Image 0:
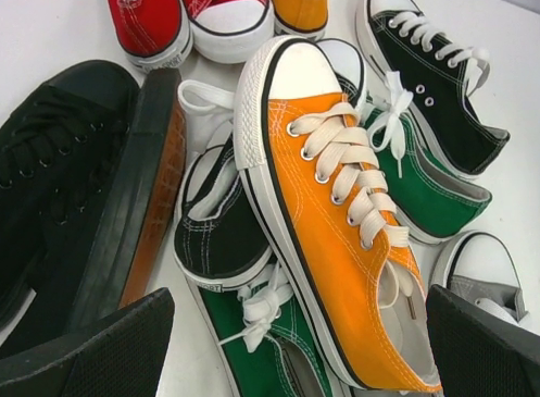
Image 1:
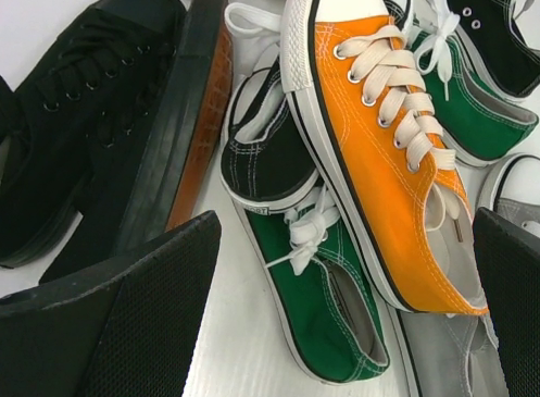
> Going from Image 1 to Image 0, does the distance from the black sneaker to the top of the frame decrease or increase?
increase
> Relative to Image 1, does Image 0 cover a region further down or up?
up
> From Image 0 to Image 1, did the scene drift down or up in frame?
up
